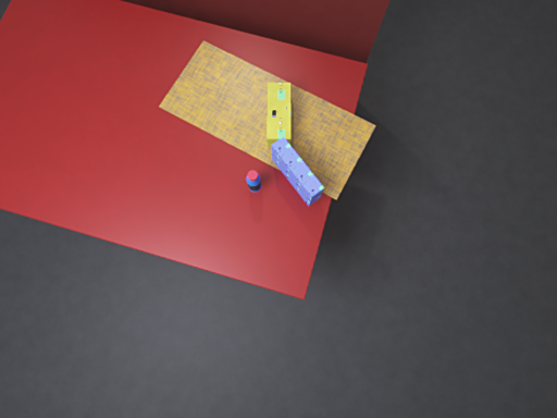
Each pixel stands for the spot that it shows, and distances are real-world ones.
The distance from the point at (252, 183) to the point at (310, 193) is 0.18 m.
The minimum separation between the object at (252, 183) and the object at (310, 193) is 0.08 m.
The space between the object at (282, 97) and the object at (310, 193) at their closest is 0.01 m.
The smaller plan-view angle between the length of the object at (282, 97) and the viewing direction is 0°.
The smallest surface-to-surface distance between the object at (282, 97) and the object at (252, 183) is 0.12 m.
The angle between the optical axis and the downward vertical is 13°.
